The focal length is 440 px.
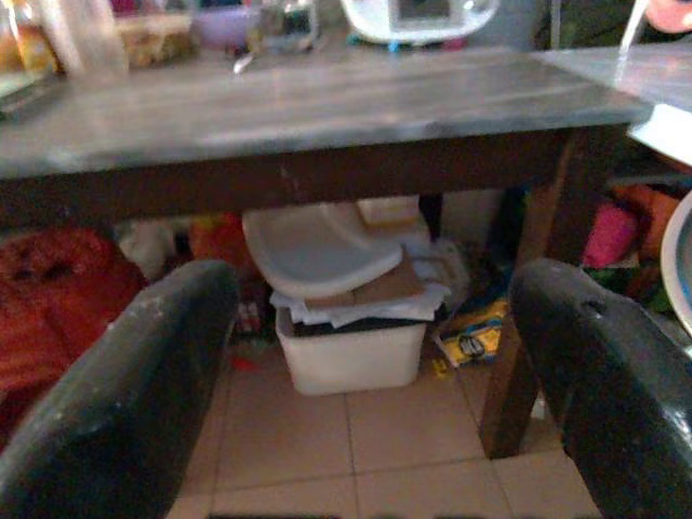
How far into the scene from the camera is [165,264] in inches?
39.79

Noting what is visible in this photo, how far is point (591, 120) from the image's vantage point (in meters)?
0.459

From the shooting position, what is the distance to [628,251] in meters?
0.918

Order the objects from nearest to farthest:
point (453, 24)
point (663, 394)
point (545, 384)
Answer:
point (663, 394) < point (545, 384) < point (453, 24)

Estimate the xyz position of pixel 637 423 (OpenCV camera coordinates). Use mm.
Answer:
(40, 23, 62)

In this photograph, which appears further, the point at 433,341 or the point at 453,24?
the point at 433,341

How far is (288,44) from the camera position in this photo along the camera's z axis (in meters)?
0.800

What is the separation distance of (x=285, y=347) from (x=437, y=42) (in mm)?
627

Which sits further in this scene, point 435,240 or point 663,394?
point 435,240

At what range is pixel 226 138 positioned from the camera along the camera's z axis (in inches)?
16.44

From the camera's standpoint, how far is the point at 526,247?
60.6 centimetres

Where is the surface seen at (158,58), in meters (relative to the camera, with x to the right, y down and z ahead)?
(-0.314, -0.328, 0.728)

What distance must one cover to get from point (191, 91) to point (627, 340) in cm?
59.1

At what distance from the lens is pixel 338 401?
0.968m

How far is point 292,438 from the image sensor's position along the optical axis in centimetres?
90.3

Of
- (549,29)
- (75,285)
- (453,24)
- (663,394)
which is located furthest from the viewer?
(549,29)

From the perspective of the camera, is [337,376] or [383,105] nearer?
[383,105]

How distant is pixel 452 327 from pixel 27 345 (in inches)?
30.07

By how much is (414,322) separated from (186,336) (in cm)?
83.0

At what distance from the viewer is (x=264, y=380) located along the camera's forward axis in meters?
1.014

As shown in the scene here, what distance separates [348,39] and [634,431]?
86.1cm

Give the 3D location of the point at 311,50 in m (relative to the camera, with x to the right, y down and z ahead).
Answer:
(-0.063, -0.354, 0.755)

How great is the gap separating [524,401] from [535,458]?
0.625 ft
